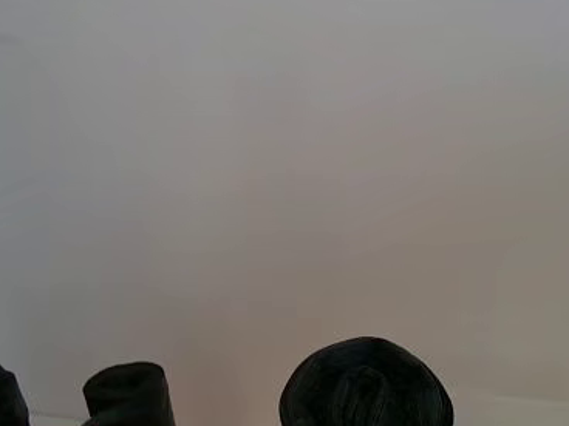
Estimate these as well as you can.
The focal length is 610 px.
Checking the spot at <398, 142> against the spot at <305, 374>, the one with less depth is the spot at <305, 374>.
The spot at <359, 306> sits 18.7 inches from the camera.
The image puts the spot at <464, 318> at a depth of 17.9 inches.
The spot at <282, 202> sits 18.3 inches from the camera.
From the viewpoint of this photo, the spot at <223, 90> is 17.6 inches away.
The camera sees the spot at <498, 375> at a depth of 18.2 inches.
